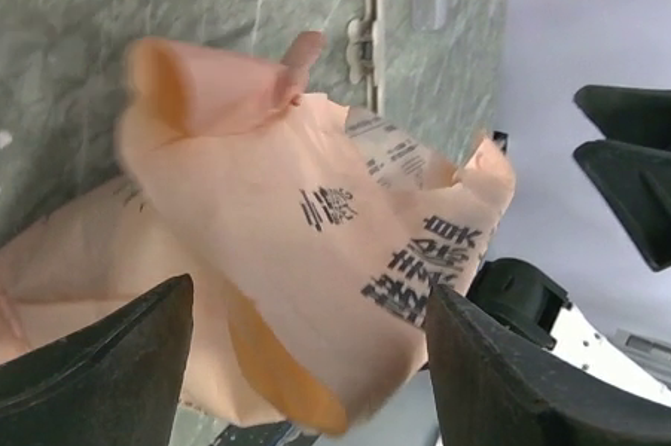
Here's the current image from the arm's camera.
- the bag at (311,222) distance (gripper tips): 2.9 cm
